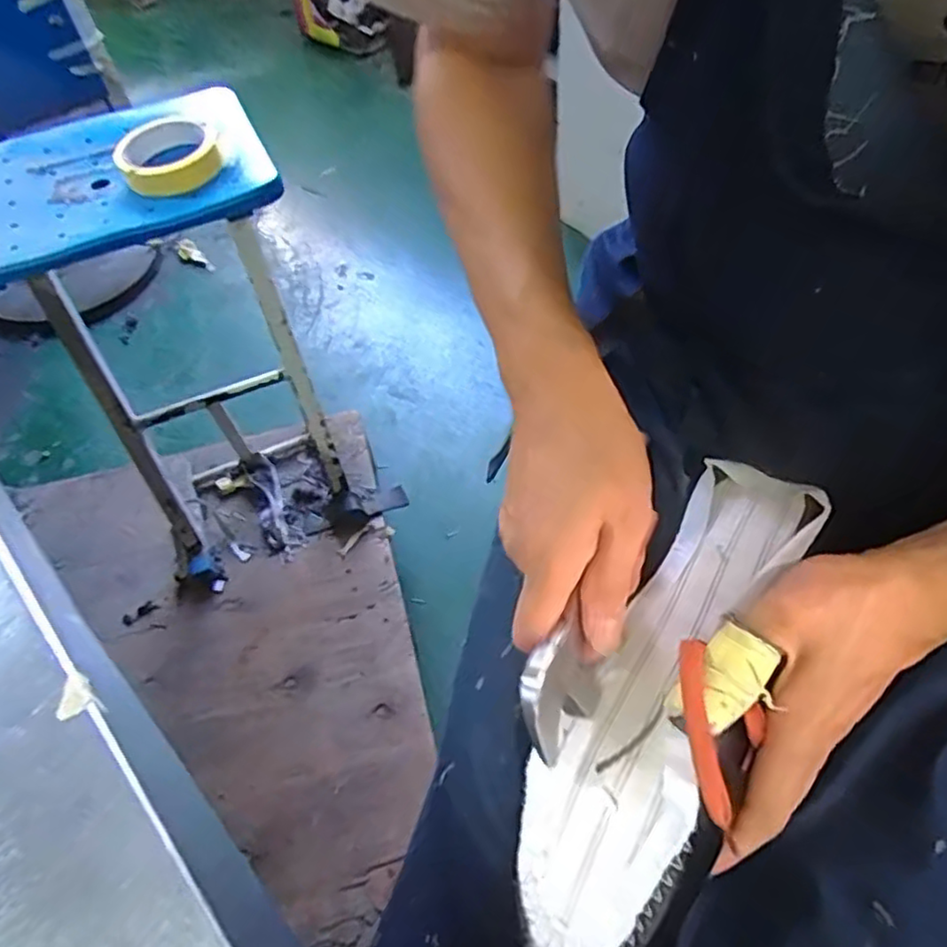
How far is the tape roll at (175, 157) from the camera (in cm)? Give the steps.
Opposite edges: (112, 158), (223, 158)
True span ≈ 10.5 cm
Span in pixels = 223 − 112 = 111 px
Focal length ≈ 660 px
Distance = focal length × true span ÷ span in pixels = 660 × 10.5 ÷ 111 = 62.4 cm
